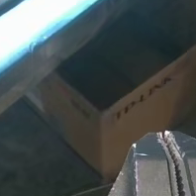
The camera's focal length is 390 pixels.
Which has the larger depth value, the surface at column 66, row 9 or the surface at column 137, row 154?
surface at column 66, row 9

Which has the larger depth value, the surface at column 171, row 91 or the surface at column 142, row 184?
surface at column 171, row 91

Which has the larger depth value, the surface at column 192, row 159 or the surface at column 74, row 4?
surface at column 74, row 4

